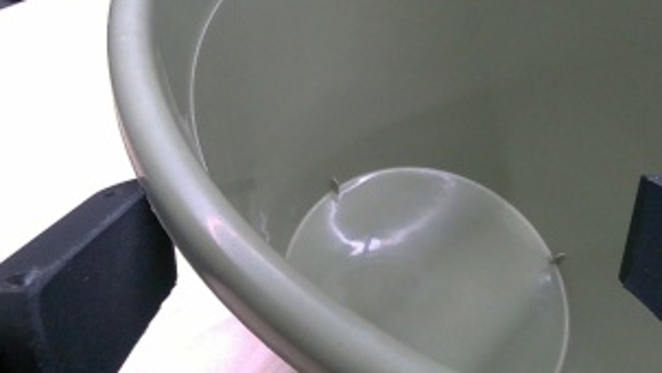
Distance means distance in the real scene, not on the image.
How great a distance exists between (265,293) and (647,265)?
0.07m

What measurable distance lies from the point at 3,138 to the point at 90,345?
0.33 meters

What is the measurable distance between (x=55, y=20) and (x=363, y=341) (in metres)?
0.44

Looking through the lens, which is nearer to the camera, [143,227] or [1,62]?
[143,227]

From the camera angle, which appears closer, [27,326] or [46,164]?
[27,326]

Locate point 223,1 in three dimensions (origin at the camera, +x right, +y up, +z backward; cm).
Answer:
(-3.1, 5.4, -13.8)

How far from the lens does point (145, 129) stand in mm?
80

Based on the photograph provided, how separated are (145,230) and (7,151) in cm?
30.8

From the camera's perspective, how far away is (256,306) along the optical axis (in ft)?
0.22

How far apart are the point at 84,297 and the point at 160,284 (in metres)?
0.02

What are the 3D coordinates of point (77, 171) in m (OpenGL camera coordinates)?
(-0.164, 0.010, -0.316)

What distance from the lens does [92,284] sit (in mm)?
67

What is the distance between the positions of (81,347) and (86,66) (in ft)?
1.19

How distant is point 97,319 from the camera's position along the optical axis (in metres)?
0.07

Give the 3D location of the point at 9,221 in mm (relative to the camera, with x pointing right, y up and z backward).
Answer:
(-192, -21, -294)

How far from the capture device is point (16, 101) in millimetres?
349

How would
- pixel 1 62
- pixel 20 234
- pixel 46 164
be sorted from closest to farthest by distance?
pixel 20 234 → pixel 46 164 → pixel 1 62

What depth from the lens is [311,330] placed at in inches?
2.48

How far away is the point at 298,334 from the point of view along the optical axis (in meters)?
0.06

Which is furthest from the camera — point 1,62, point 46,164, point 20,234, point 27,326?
point 1,62

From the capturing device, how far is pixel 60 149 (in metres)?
0.33

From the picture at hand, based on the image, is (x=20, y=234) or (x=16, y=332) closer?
(x=16, y=332)

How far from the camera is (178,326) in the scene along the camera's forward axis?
0.26 metres
